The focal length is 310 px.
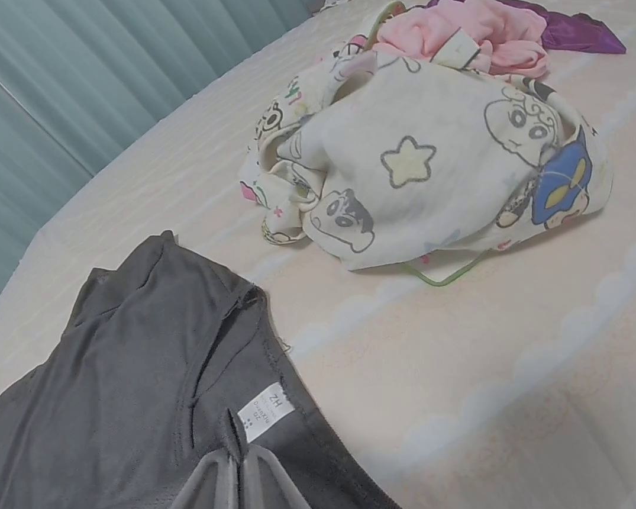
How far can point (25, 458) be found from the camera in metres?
0.17

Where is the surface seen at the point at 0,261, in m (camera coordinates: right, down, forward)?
(-1.928, -0.019, 1.249)

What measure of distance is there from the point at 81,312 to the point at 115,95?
4.478 feet

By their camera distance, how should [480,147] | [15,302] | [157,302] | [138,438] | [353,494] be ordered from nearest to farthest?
[353,494]
[480,147]
[138,438]
[157,302]
[15,302]

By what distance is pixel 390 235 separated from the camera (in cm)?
15.8

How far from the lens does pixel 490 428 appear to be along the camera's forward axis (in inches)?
4.45

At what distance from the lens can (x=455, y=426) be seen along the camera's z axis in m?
0.12

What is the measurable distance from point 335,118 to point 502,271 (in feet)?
0.38

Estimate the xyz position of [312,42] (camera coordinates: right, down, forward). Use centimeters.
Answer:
(1.4, -52.7, 70.8)

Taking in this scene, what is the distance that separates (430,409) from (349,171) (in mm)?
115

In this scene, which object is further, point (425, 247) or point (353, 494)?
point (425, 247)

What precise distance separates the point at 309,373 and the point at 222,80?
1055 mm

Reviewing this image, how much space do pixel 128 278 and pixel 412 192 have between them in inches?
10.59

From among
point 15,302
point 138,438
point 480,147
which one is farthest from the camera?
point 15,302

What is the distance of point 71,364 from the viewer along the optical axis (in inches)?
8.70

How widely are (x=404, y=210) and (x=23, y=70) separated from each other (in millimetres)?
1712

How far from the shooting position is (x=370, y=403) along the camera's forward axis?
13.9 centimetres

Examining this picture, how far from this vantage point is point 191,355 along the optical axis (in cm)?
18.6

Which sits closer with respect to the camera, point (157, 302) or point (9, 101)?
point (157, 302)

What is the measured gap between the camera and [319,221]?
0.18 meters

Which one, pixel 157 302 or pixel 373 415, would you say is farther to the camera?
pixel 157 302

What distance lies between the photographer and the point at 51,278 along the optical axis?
1.505 ft

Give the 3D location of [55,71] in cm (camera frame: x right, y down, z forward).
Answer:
(-109.5, -88.8, 95.4)
